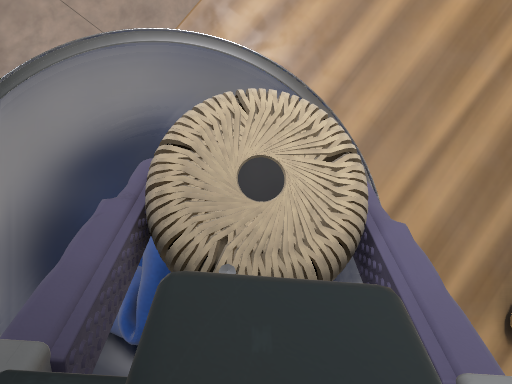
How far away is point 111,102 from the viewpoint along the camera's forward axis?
0.28 metres

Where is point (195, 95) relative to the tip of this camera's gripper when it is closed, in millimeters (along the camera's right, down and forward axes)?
(-42, -66, 112)

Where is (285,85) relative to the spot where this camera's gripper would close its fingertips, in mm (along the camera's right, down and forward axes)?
(18, -60, 63)

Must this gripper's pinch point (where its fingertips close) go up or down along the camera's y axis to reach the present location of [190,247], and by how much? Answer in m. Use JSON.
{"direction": "down", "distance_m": 0.018}

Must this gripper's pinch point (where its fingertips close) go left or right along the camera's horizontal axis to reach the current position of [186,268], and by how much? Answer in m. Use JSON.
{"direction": "left", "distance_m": 0.019}

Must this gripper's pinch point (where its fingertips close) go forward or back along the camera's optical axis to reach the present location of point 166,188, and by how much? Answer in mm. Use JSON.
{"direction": "back", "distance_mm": 55}

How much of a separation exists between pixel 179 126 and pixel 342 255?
63 mm

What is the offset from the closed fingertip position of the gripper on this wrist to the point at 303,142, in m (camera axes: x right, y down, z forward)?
(0.015, -0.012, -0.048)

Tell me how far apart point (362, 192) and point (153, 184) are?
64 mm

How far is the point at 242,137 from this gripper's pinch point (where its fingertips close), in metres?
0.05

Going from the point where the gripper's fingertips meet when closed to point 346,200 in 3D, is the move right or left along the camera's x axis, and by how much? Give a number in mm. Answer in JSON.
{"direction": "right", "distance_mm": 28}

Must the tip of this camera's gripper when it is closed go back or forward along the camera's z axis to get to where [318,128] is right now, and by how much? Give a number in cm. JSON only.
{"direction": "back", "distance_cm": 4.6}

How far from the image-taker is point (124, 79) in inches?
10.23

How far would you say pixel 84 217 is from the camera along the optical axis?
31.2cm

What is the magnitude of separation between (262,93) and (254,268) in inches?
2.19

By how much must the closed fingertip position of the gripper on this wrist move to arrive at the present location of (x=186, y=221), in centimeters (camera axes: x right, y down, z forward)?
(-1.9, 1.1, -5.7)

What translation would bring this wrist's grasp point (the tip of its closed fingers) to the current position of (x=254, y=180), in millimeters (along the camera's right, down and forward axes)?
(0, 0, -52)

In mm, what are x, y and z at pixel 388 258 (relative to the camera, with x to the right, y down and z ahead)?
(38, 19, 114)

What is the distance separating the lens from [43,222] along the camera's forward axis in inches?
11.38

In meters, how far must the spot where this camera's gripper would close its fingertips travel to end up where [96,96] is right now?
0.16
